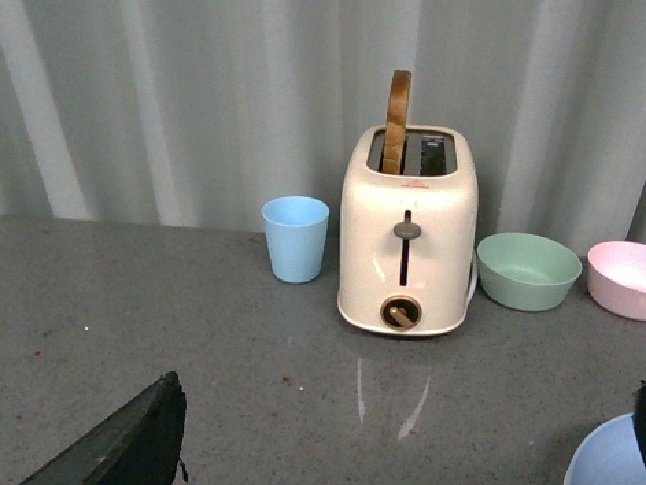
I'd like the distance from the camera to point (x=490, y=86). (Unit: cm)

66.6 cm.

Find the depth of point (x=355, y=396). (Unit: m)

0.488 m.

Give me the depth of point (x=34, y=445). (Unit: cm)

44.0 cm.

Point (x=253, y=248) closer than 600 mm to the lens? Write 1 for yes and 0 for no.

0

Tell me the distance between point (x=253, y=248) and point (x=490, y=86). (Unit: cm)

36.5 cm.

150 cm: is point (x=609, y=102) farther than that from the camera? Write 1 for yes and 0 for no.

0

